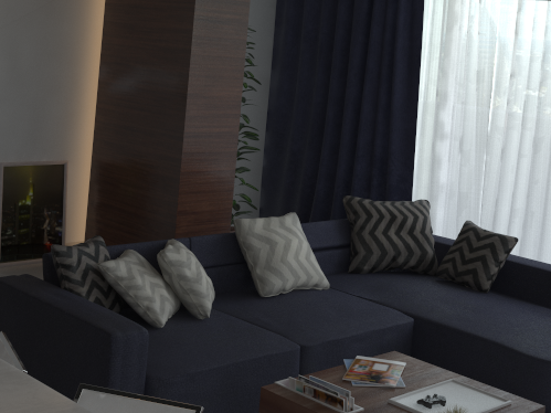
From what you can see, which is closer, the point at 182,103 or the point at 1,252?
the point at 182,103

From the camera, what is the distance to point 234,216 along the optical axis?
818 cm

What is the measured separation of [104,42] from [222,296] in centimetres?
247

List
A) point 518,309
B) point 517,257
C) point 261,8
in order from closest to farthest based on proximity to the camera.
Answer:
point 518,309 < point 517,257 < point 261,8

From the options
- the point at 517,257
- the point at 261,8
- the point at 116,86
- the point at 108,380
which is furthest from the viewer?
the point at 261,8

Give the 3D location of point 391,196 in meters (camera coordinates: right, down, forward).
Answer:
(0.85, -0.07, 7.23)

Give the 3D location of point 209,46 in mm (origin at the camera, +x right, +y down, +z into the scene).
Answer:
(-437, -1034, 6367)

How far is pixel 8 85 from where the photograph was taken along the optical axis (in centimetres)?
677

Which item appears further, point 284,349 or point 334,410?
point 284,349

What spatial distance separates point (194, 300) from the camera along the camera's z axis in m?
4.90

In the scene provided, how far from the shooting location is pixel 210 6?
6.30 metres

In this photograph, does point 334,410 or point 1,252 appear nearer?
point 334,410

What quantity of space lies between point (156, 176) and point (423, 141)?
6.32 feet

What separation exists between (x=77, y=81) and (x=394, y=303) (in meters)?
3.00

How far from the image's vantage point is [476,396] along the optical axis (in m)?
4.02

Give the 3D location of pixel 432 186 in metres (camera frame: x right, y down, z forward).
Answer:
(1.12, -0.14, 7.01)

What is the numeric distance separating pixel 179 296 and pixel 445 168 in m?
2.74

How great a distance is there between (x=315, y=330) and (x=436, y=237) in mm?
1667

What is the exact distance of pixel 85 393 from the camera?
289 centimetres

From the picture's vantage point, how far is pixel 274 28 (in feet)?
26.5

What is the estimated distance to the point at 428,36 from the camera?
7.00 metres

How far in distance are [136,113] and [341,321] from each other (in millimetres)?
2444

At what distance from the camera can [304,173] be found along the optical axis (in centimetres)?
788
